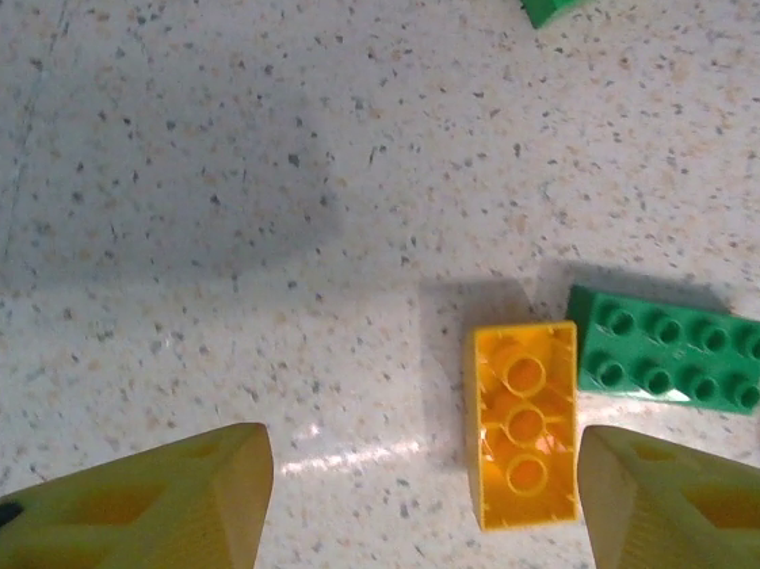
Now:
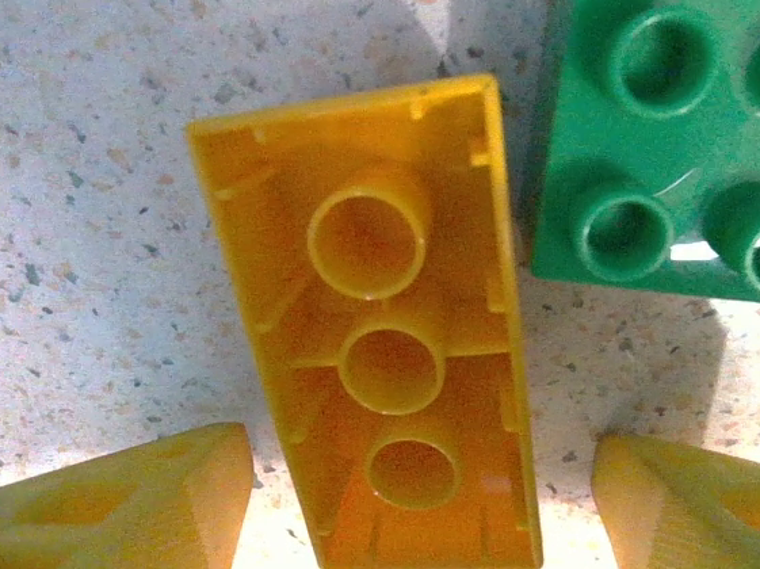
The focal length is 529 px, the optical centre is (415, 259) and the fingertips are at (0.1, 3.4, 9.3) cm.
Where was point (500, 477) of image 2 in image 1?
[562, 474]
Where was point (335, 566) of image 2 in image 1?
[492, 524]
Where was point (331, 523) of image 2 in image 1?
[486, 506]
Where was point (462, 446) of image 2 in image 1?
[548, 460]
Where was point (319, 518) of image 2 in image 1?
[486, 500]
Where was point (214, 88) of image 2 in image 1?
[438, 308]
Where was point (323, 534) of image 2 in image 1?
[486, 509]
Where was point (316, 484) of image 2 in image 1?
[487, 481]
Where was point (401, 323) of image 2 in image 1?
[532, 407]
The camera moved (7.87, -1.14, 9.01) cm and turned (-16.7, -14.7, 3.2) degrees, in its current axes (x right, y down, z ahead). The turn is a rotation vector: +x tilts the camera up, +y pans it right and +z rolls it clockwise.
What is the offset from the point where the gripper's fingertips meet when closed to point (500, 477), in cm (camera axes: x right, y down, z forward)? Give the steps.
Same point in image 1: (562, 474)
Lens distortion: small
Without the rotation = (562, 474) rotated by (16.7, 14.7, -3.2) degrees = (715, 310)
Shift in x = 715 − 500 = 215 px
Pixels from centre = 715 − 415 = 300 px
Depth = (focal length × move right − pixels from centre × move ahead) ÷ shift = (529 × 7.87 − 300 × 9.01) ÷ 215 = (4163.23 − 2703) ÷ 215 = 1460.23 ÷ 215 = 6.8 cm
Right of the camera = (x − centre x) × depth ÷ focal length = (500 − 415) × 6.8 ÷ 529 = 1.1 cm
Down from the camera = (y − centre y) × depth ÷ focal length = (477 − 259) × 6.8 ÷ 529 = 2.8 cm
Offset = (right, down, depth) − fingertips = (1.1, 2.8, 6.8) − (0.1, 3.4, 9.3) = (1.0, -0.6, -2.5) cm
Would closing now pinch that exact spot? maybe
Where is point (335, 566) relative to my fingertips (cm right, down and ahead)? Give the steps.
Same point in image 1: (492, 524)
Lens distortion: small
Without the rotation = (492, 524) rotated by (16.7, 14.7, -3.2) degrees = (636, 355)
Shift in x = 636 − 335 = 301 px
Pixels from centre = 636 − 415 = 221 px
Depth = (focal length × move right − pixels from centre × move ahead) ÷ shift = (529 × 7.87 − 221 × 9.01) ÷ 301 = (4163.23 − 1991.21) ÷ 301 = 2172.02 ÷ 301 = 7.2 cm
Right of the camera = (x − centre x) × depth ÷ focal length = (335 − 415) × 7.2 ÷ 529 = -1.1 cm
Down from the camera = (y − centre y) × depth ÷ focal length = (566 − 259) × 7.2 ÷ 529 = 4.2 cm
Offset = (right, down, depth) − fingertips = (-1.1, 4.2, 7.2) − (0.1, 3.4, 9.3) = (-1.2, 0.8, -2.1) cm
Would closing now pinch that exact spot? yes
